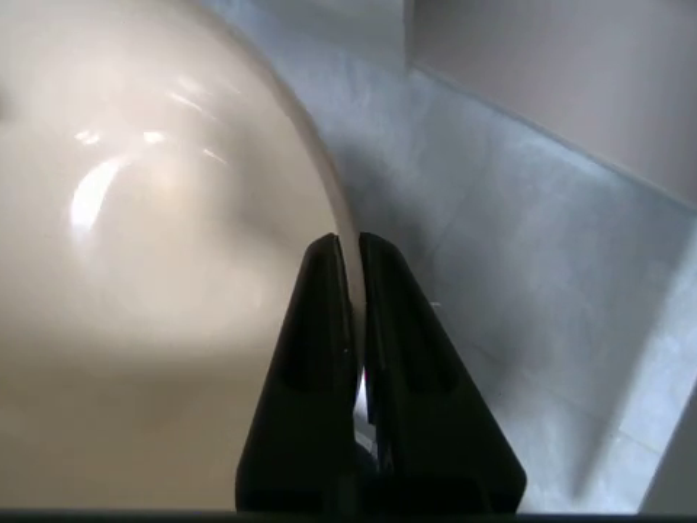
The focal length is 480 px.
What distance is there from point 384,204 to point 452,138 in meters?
0.122

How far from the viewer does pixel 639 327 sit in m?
0.623

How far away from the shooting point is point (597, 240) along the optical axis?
62.2cm

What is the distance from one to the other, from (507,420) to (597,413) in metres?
0.111

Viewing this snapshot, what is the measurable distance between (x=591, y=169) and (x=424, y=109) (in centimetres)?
22.1

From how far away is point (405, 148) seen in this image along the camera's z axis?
64.0cm

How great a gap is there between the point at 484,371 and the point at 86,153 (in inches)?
23.32

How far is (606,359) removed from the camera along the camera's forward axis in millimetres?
631

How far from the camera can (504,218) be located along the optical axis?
2.077 feet

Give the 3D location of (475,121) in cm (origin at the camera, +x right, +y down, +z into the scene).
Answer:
(16.3, -18.1, 62.8)

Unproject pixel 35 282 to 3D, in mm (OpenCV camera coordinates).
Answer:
(-111, 7, 161)

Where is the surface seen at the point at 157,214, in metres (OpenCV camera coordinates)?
(-0.069, -0.017, 0.167)

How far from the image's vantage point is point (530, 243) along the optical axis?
2.072 feet

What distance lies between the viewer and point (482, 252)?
63.9cm

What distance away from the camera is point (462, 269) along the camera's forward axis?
644 millimetres

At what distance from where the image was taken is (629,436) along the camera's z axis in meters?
0.631

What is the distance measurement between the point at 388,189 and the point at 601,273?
0.951 feet

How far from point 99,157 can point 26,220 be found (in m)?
0.033
